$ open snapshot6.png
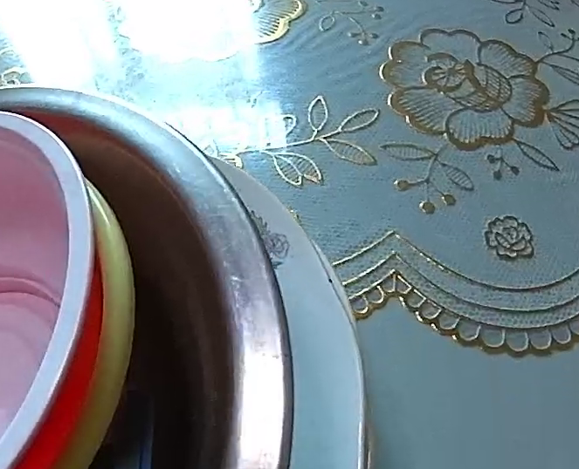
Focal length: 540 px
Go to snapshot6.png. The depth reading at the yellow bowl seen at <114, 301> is 0.093 metres.
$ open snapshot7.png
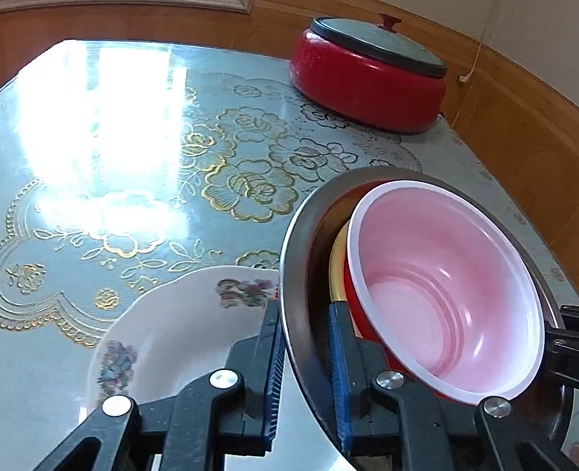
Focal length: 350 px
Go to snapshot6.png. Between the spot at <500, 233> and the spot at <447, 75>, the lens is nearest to the spot at <500, 233>.
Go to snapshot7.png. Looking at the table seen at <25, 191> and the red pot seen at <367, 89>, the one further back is the red pot.
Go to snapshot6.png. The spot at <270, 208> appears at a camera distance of 0.147 metres.
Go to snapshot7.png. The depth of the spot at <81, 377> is 0.207 metres.
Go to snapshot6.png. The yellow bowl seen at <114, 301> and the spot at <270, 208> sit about 0.063 metres from each other.
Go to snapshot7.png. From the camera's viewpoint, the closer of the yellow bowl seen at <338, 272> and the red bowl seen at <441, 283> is the yellow bowl.
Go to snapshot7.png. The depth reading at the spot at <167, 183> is 0.373 metres.
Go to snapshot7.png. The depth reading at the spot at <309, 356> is 0.108 metres.
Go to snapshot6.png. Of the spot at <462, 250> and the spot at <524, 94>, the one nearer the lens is the spot at <462, 250>.
